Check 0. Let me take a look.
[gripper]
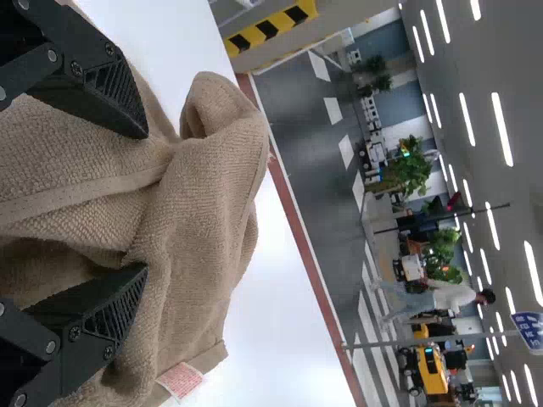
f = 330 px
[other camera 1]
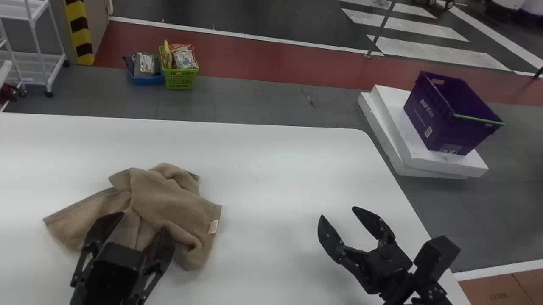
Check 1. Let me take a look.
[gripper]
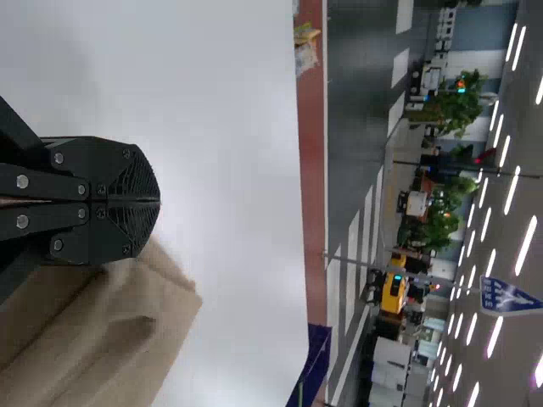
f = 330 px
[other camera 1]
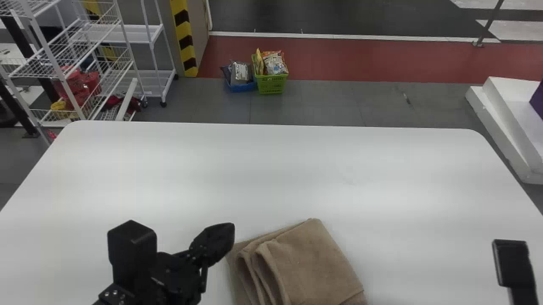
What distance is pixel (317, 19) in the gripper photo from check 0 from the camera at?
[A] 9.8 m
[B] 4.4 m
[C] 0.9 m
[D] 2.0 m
D
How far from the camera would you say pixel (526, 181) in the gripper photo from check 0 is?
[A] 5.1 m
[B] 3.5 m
A
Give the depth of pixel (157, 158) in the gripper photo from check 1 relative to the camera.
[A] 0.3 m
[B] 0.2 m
A
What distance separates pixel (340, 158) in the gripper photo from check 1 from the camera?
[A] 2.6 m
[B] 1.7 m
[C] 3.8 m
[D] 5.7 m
C
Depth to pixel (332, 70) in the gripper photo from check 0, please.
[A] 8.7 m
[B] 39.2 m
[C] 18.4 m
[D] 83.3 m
A
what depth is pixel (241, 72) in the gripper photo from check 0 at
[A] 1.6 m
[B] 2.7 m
B
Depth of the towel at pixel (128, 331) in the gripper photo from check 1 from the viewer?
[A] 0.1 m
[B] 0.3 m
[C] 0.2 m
B
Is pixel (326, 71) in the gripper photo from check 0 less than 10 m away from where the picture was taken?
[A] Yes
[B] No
A
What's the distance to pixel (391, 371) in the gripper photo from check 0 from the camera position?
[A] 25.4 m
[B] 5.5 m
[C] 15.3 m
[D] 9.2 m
B
